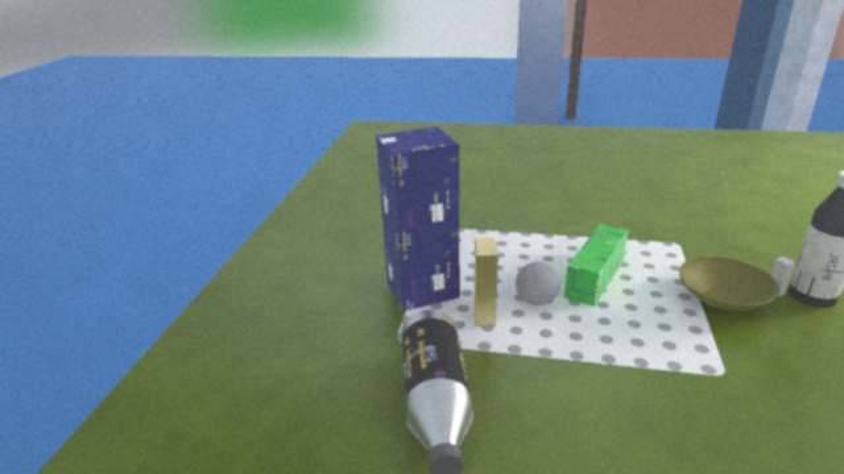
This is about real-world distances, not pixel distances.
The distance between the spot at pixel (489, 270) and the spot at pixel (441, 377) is 17.0 centimetres.
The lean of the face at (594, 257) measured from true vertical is 90°.
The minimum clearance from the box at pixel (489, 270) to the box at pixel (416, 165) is 2.7 centimetres.
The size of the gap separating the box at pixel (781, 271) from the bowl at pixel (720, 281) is 0.9 centimetres.
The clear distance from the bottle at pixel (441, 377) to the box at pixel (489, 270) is 5.3 centimetres.
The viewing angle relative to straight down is 61°.
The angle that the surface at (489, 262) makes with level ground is 90°.
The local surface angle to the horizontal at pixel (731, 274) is 39°.
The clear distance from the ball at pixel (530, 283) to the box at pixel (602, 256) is 0.9 centimetres.
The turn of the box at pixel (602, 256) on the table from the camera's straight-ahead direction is 34°.
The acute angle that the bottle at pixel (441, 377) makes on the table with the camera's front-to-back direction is 3°.
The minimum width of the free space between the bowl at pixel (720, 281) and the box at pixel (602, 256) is 7.8 centimetres.
